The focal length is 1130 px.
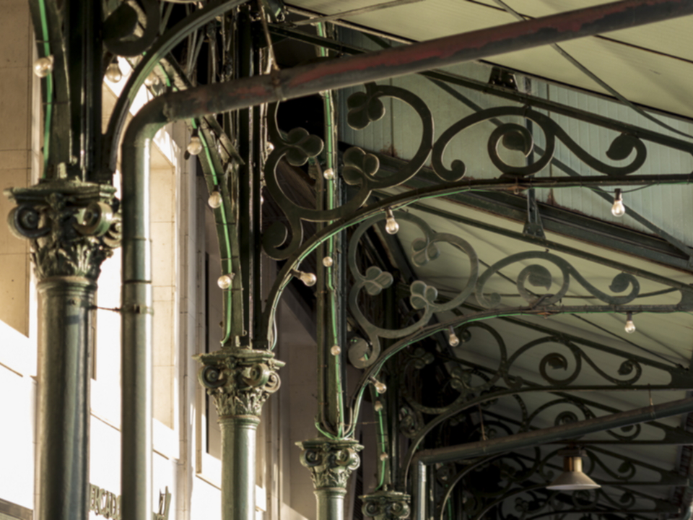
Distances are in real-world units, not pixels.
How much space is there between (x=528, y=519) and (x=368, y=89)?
14307 mm

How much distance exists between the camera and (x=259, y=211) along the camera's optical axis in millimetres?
6527

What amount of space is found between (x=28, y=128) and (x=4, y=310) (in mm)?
1101

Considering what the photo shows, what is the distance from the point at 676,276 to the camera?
9.65m

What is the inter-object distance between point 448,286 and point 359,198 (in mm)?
6788

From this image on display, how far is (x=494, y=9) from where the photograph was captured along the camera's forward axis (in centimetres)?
695

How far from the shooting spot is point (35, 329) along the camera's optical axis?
6693 millimetres

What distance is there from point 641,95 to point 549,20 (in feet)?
12.9

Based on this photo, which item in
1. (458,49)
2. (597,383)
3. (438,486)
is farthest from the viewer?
(438,486)

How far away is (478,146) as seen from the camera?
373 inches

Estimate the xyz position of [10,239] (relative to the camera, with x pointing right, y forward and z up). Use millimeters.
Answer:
(-1964, 6600, 120)

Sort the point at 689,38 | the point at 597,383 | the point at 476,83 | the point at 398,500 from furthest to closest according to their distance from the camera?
the point at 597,383 > the point at 398,500 > the point at 476,83 > the point at 689,38

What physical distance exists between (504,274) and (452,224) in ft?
3.23

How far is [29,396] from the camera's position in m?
6.51

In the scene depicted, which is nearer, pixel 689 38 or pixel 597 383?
pixel 689 38

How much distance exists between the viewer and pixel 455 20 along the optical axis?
24.2 feet

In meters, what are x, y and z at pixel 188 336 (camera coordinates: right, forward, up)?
(-1.36, 9.71, -0.66)

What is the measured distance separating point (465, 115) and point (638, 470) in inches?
517

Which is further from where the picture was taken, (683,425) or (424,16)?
(683,425)

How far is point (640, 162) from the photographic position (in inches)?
270

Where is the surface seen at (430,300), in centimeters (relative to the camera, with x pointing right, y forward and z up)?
(68, 905, -33)

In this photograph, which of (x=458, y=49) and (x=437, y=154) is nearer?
(x=458, y=49)

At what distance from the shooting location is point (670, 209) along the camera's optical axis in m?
9.20
